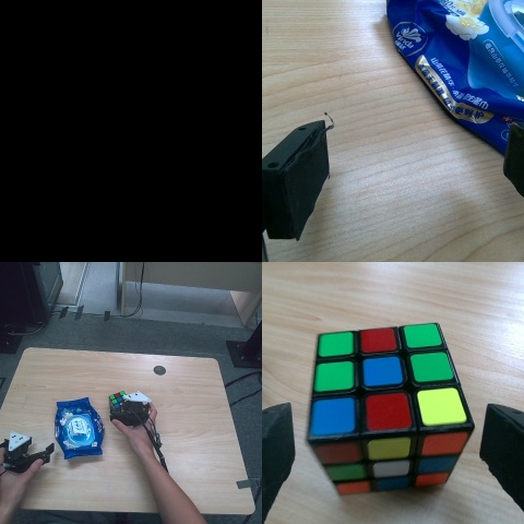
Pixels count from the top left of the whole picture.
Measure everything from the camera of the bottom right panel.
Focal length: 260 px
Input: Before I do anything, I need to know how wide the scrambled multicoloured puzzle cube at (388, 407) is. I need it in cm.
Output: 4.6
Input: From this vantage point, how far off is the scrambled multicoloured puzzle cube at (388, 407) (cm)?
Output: 7.5
